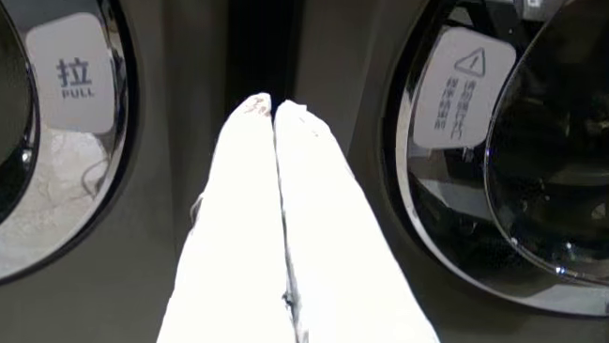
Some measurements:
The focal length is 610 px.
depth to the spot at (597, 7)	408 mm.
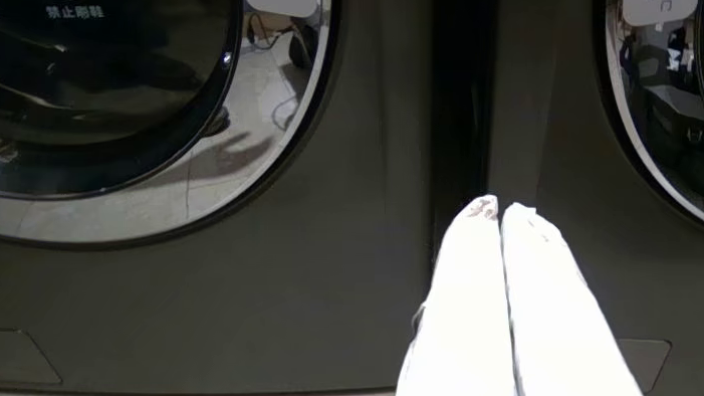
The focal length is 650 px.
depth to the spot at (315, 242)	667 mm.
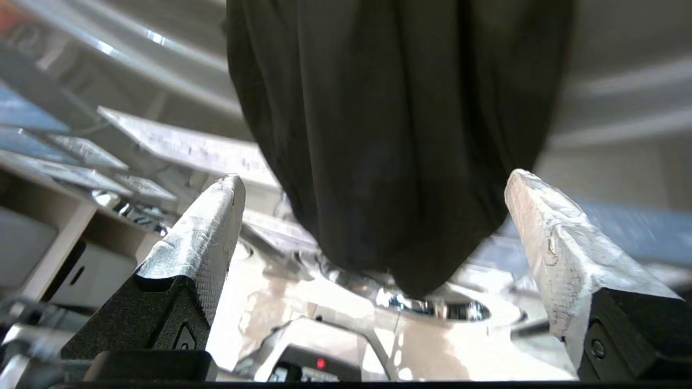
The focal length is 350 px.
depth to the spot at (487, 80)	185 mm.
